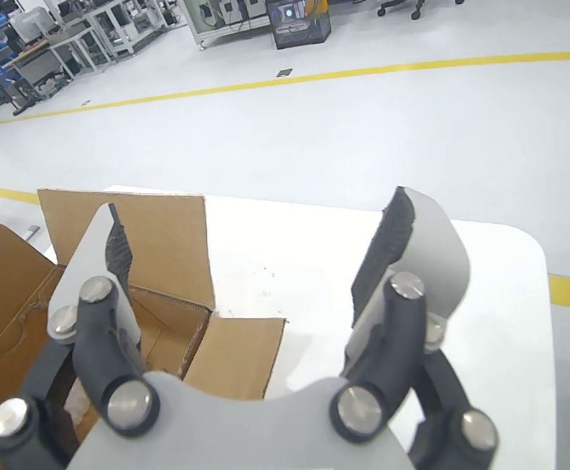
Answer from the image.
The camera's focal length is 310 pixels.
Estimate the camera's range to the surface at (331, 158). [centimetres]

160 cm

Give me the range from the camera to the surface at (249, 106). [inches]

85 in

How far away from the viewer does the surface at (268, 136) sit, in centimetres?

187 cm

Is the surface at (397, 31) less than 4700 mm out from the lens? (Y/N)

Y

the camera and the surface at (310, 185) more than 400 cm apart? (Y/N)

N

